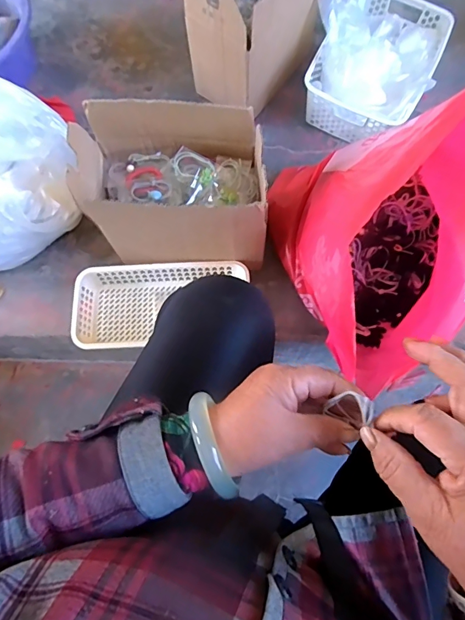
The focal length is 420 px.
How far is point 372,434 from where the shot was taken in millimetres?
252

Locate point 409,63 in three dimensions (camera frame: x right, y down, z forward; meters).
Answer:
(0.335, -0.465, 0.768)

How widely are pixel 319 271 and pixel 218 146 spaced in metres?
0.247

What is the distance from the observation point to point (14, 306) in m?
0.714

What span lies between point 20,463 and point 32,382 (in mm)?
621

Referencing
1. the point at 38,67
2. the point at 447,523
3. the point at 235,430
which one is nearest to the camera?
the point at 447,523

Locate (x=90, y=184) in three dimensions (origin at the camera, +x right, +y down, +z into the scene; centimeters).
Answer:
(-18.4, -16.4, 56.1)

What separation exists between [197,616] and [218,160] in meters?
0.525

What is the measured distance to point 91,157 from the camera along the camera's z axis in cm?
58.9

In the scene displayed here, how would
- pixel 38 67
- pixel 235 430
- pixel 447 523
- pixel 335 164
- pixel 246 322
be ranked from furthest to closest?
pixel 38 67 > pixel 335 164 > pixel 246 322 > pixel 235 430 > pixel 447 523

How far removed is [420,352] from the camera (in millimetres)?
259

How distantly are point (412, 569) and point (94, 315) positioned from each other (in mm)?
548

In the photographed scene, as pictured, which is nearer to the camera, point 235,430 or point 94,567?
point 94,567

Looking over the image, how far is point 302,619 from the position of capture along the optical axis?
23.6 cm

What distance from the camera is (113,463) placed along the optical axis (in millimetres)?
283

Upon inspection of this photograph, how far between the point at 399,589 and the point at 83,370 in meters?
0.680

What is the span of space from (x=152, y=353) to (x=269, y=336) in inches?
4.97

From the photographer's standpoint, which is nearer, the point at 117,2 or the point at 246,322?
the point at 246,322

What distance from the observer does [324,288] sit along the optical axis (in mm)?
489

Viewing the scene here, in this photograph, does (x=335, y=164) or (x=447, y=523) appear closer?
(x=447, y=523)

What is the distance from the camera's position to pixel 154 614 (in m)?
0.213

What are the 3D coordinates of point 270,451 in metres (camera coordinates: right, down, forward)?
(0.026, 0.094, 0.280)

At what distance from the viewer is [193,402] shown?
0.300 m
